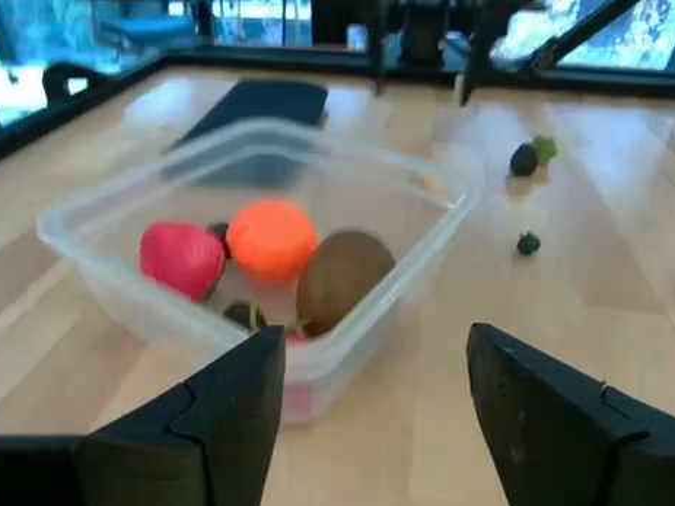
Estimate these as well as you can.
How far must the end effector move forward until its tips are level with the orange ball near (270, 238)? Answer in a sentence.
The fingertips would come level with the orange ball near (270, 238) after a forward move of 6.0 in.
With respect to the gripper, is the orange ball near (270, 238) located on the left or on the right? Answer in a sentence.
From the hand's current position, the orange ball near (270, 238) is to the left.
